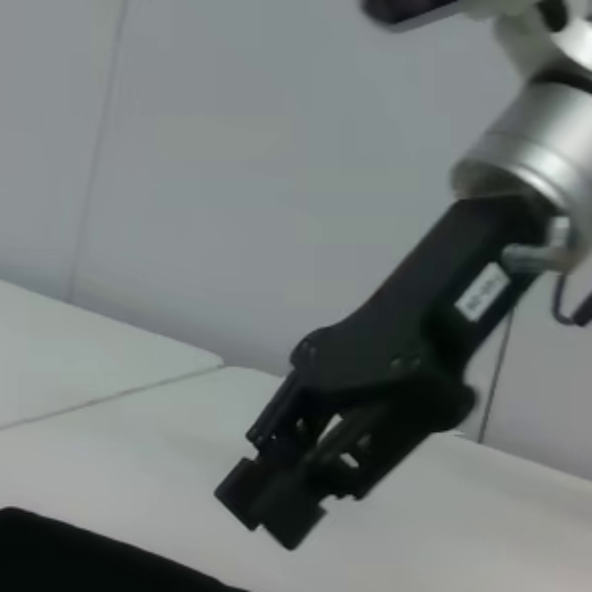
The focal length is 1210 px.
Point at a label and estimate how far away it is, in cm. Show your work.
Pixel: (485, 290)
Edge pixels: (463, 316), (501, 270)
Span in the image = √((501 - 463)² + (316 - 270)²) = 60 px
True span ≈ 2.4 cm
Distance = focal length × true span / span in the image = 1210 × 2.4 / 60 = 48.4 cm
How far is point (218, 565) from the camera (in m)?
0.563
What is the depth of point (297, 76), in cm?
91.9
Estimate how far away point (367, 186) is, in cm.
90.0
